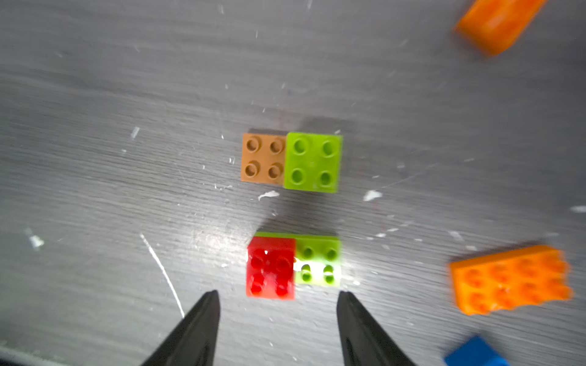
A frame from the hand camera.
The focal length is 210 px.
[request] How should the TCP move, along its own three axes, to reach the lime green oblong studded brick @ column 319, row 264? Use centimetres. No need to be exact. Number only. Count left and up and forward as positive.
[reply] -2, -2, 4
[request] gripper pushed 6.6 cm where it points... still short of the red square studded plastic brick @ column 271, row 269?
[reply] nope
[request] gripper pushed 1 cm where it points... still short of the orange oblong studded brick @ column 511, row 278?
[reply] yep
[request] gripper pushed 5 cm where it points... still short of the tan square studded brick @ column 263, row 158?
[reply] yep
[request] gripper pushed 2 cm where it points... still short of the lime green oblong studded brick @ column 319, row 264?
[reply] yep
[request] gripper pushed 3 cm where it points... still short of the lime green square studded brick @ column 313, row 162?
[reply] yep
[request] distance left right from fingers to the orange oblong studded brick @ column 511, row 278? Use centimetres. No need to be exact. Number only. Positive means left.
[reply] -15
